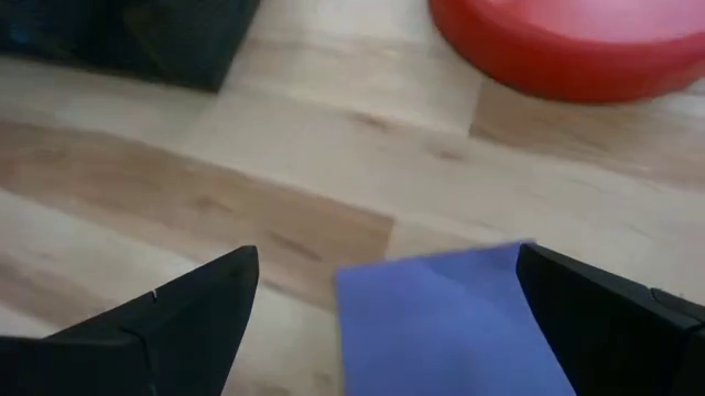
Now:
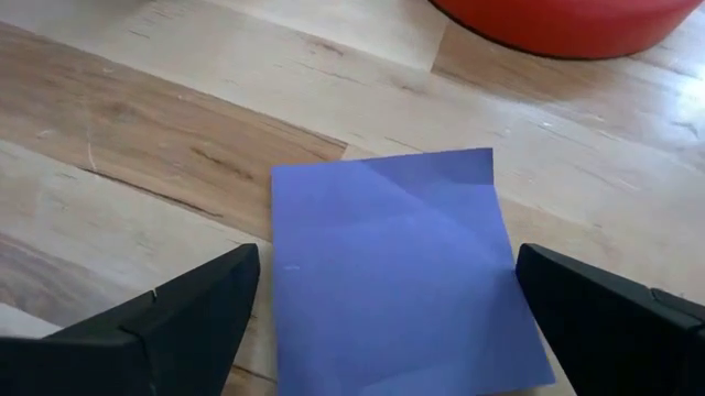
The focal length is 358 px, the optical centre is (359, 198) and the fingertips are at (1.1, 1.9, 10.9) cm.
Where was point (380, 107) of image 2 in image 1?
[424, 178]
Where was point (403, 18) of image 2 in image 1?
[439, 80]
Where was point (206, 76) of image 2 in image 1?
[271, 164]
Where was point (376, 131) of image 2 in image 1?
[422, 203]
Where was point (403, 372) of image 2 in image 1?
out of view
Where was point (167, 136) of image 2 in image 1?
[246, 223]
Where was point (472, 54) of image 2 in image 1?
[508, 111]
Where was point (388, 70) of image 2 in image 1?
[428, 140]
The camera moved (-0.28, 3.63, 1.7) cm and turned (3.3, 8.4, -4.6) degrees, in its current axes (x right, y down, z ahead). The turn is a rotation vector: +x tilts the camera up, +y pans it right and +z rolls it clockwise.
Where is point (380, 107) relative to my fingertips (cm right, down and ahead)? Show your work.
In image 1: (424, 178)
Lens distortion: small
Corrected for the turn = (424, 178) rotated by (-3.3, -8.4, 4.6) degrees = (371, 202)
Disparity in y = 202 − 107 = 95 px
Pixels from centre = 202 − 198 = 4 px
Depth = (focal length × move down − pixels from centre × move ahead) ÷ disparity = (358 × 3.63 − 4 × 1.7) ÷ 95 = (1299.54 − 6.8) ÷ 95 = 1292.74 ÷ 95 = 13.6 cm
Right of the camera = (x − centre x) × depth ÷ focal length = (380 − 359) × 13.6 ÷ 358 = 0.8 cm
Down from the camera = (y − centre y) × depth ÷ focal length = (107 − 198) × 13.6 ÷ 358 = -3.5 cm
Offset = (right, down, depth) − fingertips = (0.8, -3.5, 13.6) − (1.1, 1.9, 10.9) = (-0.3, -5.4, 2.7) cm
If I closed now, would that point be between the fingertips? no
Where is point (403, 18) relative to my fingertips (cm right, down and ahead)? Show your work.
In image 1: (439, 80)
Lens distortion: small
Corrected for the turn = (439, 80) rotated by (-3.3, -8.4, 4.6) degrees = (392, 109)
Disparity in y = 109 − 18 = 91 px
Pixels from centre = 109 − 198 = -89 px
Depth = (focal length × move down − pixels from centre × move ahead) ÷ disparity = (358 × 3.63 − (-89) × 1.7) ÷ 91 = (1299.54 − (-151.3)) ÷ 91 = 1450.84 ÷ 91 = 15.9 cm
Right of the camera = (x − centre x) × depth ÷ focal length = (403 − 359) × 15.9 ÷ 358 = 2.0 cm
Down from the camera = (y − centre y) × depth ÷ focal length = (18 − 198) × 15.9 ÷ 358 = -8.0 cm
Offset = (right, down, depth) − fingertips = (2.0, -8.0, 15.9) − (1.1, 1.9, 10.9) = (0.9, -9.9, 5.0) cm
If I closed now, would that point be between the fingertips? no
